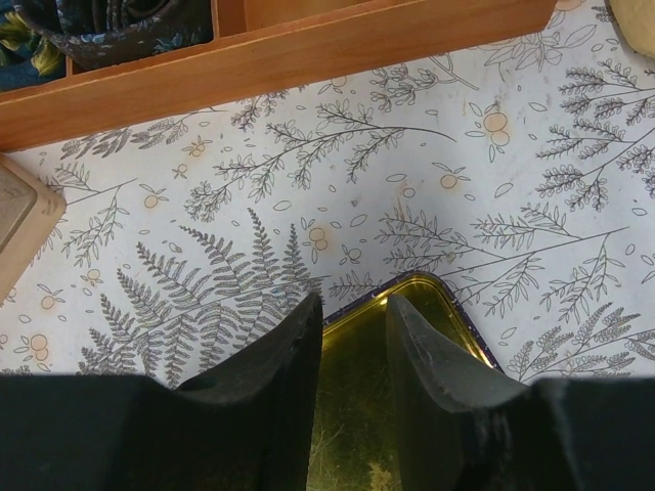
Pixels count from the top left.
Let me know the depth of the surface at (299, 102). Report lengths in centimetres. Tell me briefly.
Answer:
The camera is 26.6 centimetres from the surface at (299, 102).
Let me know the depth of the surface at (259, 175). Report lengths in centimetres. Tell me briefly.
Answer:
The camera is 26.4 centimetres from the surface at (259, 175).
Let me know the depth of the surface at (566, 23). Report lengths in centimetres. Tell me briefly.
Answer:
The camera is 24.0 centimetres from the surface at (566, 23).
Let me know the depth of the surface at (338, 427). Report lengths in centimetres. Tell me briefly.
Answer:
The camera is 22.9 centimetres from the surface at (338, 427).
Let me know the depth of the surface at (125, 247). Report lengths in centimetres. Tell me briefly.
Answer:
The camera is 27.4 centimetres from the surface at (125, 247).
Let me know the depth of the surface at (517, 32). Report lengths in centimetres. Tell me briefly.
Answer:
The camera is 24.0 centimetres from the surface at (517, 32).
